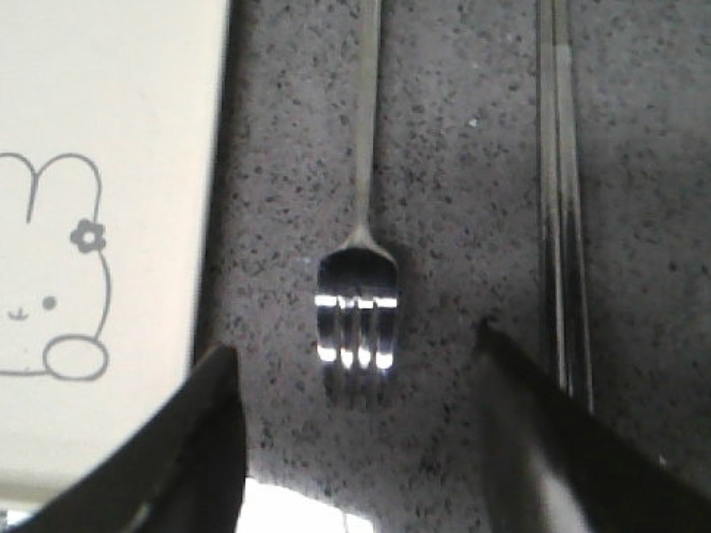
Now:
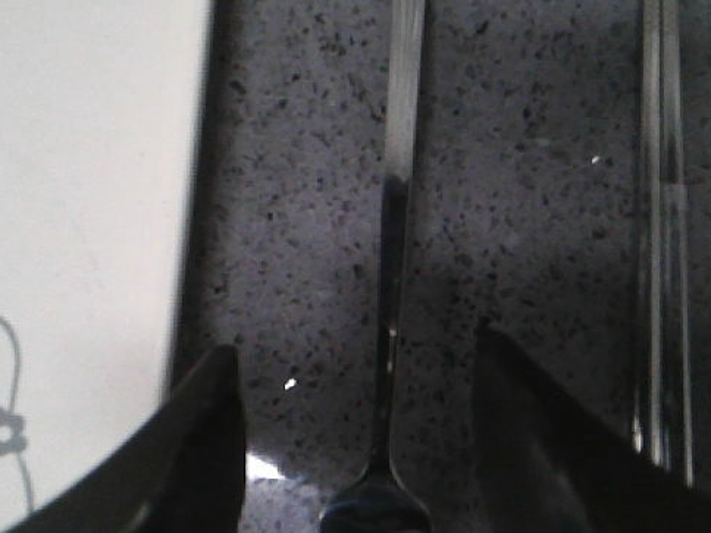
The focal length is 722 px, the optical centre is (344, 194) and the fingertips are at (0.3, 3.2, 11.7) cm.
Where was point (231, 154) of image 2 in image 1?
[250, 44]
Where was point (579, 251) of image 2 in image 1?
[499, 99]
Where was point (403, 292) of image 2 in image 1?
[376, 133]
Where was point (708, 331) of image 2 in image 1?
[592, 148]
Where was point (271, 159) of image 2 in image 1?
[279, 46]
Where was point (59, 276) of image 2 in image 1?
[129, 128]
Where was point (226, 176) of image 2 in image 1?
[247, 59]
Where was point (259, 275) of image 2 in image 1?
[272, 125]
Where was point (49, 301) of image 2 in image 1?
[121, 145]
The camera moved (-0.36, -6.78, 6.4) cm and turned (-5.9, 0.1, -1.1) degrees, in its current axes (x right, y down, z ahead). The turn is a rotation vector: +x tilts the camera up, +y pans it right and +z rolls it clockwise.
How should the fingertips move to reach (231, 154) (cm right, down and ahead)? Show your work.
Same point in image 1: (250, 44)
Lens distortion: small
Without the rotation = (250, 44) rotated by (5.9, -0.1, 1.1) degrees = (250, -37)
Parallax in y = -37 − 154 = -191 px
Pixels from centre = -37 − 194 = -231 px
Depth = (focal length × move down − pixels from centre × move ahead) / parallax = (722 × (-6.78) − (-231) × 6.4) / (-191) = (-4895.16 − (-1478.4)) / (-191) = -3416.76 / (-191) = 17.9 cm
Right of the camera = (x − centre x) × depth / focal length = (231 − 344) × 17.9 / 722 = -2.8 cm
Down from the camera = (y − centre y) × depth / focal length = (154 − 194) × 17.9 / 722 = -1.0 cm
Offset = (right, down, depth) − fingertips = (-2.8, -1.0, 17.9) − (0.3, 3.2, 11.7) = (-3.1, -4.2, 6.2) cm
Between the fingers? no
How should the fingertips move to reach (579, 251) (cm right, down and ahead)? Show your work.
Same point in image 1: (499, 99)
Lens distortion: small
Without the rotation = (499, 99) rotated by (5.9, -0.1, 1.1) degrees = (503, 25)
Parallax in y = 25 − 251 = -226 px
Pixels from centre = 25 − 194 = -169 px
Depth = (focal length × move down − pixels from centre × move ahead) / parallax = (722 × (-6.78) − (-169) × 6.4) / (-226) = (-4895.16 − (-1081.6)) / (-226) = -3813.56 / (-226) = 16.9 cm
Right of the camera = (x − centre x) × depth / focal length = (579 − 344) × 16.9 / 722 = 5.5 cm
Down from the camera = (y − centre y) × depth / focal length = (251 − 194) × 16.9 / 722 = 1.3 cm
Offset = (right, down, depth) − fingertips = (5.5, 1.3, 16.9) − (0.3, 3.2, 11.7) = (5.2, -1.9, 5.2) cm
Between the fingers? no
